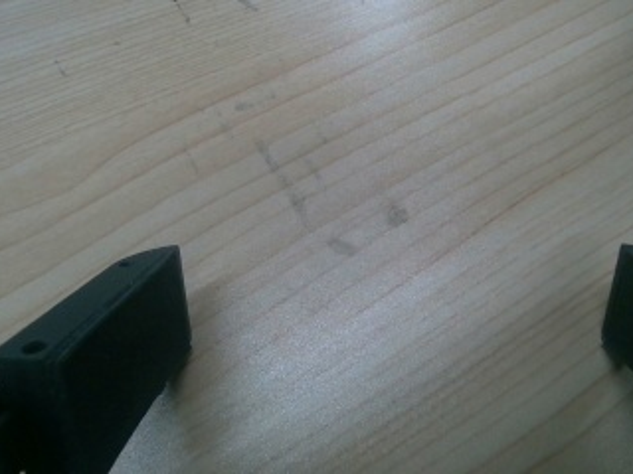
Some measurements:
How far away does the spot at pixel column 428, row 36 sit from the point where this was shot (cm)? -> I'd estimate 14.3 cm.
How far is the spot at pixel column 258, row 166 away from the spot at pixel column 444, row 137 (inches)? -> I'd say 2.2 in.
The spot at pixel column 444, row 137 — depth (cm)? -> About 12.7 cm.
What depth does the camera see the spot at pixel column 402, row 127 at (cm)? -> I'd say 13.0 cm.
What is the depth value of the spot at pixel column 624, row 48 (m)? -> I'd estimate 0.136 m.
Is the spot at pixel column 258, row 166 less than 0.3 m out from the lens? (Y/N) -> Y
